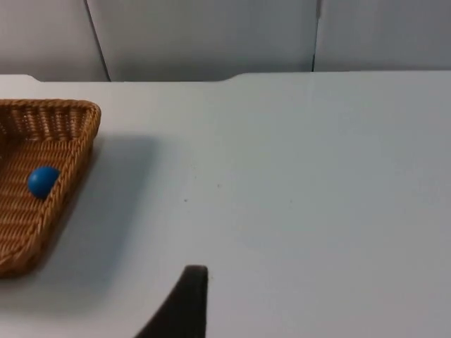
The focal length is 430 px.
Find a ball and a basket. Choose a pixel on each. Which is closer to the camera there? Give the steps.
Ball: pixel (42, 180), depth: about 56.4 cm
Basket: pixel (67, 186), depth: about 51.2 cm
Compare the depths: 51.2 < 56.4
Closer to the camera: basket
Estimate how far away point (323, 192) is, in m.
0.568
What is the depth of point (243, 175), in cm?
60.0
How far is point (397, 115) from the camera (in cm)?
69.3
